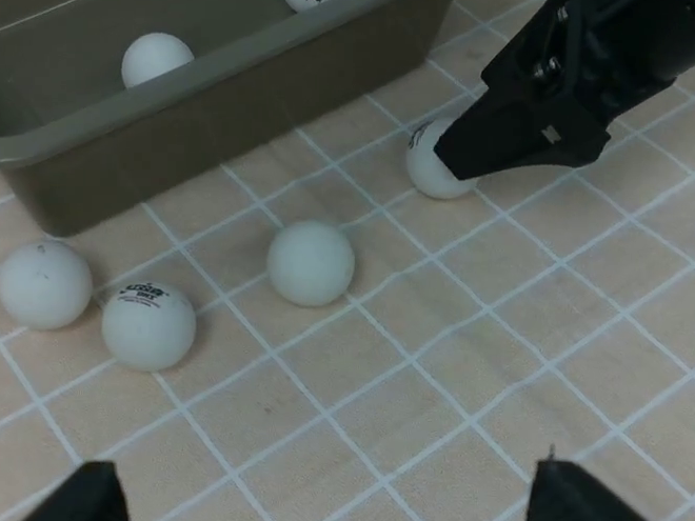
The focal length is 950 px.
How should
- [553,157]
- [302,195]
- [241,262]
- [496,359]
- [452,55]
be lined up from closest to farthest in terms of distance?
[553,157] < [496,359] < [241,262] < [302,195] < [452,55]

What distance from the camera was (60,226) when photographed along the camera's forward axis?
17.91 inches

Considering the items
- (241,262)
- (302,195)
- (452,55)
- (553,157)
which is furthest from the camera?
(452,55)

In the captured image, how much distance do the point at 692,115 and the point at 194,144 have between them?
277 mm

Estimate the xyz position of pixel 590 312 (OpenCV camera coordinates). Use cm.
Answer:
(11.3, 2.4, 45.0)

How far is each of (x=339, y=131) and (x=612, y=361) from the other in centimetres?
19.3

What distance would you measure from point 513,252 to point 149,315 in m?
0.184

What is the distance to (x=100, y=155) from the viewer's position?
1.380 feet

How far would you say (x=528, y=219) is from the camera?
0.487 metres

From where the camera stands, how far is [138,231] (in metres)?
0.473

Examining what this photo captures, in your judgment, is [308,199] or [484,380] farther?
[308,199]

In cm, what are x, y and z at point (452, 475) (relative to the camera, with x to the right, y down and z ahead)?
(4.3, 8.9, 39.3)

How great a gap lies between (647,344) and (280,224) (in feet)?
0.602

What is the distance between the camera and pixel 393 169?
19.94 inches

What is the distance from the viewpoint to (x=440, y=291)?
1.494 feet

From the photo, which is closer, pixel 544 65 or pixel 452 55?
pixel 544 65

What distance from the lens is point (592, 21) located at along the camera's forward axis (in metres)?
0.356

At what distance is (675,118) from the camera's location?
0.539 meters

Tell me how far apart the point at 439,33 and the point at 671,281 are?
0.214m

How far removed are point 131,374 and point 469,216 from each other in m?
0.187

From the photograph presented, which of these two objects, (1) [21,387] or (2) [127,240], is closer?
(1) [21,387]

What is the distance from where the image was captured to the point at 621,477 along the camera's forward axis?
39.6 centimetres

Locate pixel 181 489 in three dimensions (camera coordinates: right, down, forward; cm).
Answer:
(-6.8, 9.4, 38.4)
